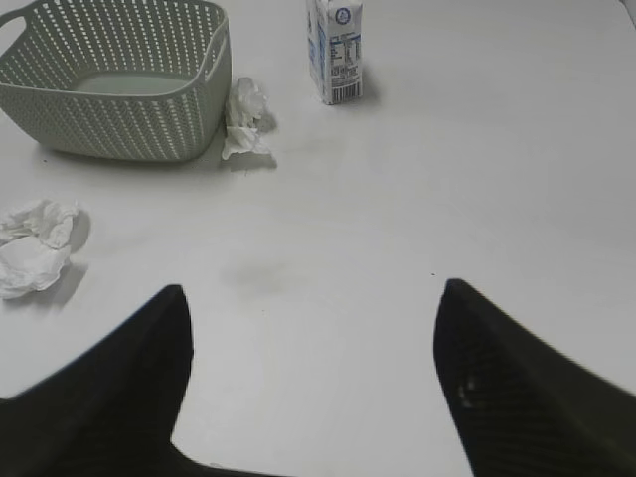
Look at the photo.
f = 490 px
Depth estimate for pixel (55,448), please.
From where the picture was taken, pixel (55,448) is about 0.061 m away.
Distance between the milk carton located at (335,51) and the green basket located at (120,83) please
The Euclidean distance from the milk carton located at (335,51) to the green basket located at (120,83) measures 0.254 m.
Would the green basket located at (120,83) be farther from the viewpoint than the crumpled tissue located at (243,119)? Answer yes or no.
yes
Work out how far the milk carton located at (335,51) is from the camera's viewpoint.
The estimated depth of the milk carton located at (335,51) from the camera is 0.451 m.
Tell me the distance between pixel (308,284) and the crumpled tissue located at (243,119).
Measured point to point, pixel (308,284) and the crumpled tissue located at (243,119) are 0.189 m apart.
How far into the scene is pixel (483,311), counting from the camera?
Looking through the camera, pixel (483,311) is about 0.100 m away.
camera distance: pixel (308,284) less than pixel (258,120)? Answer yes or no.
yes
